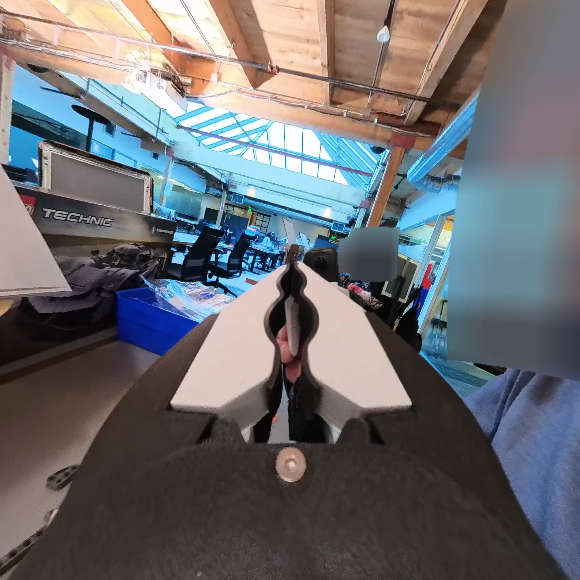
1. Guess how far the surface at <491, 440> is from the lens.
29.8 centimeters
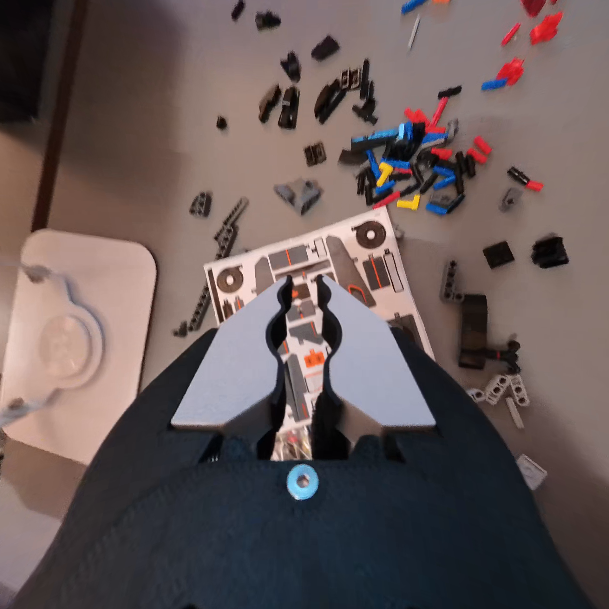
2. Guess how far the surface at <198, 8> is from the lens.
24.9 centimeters
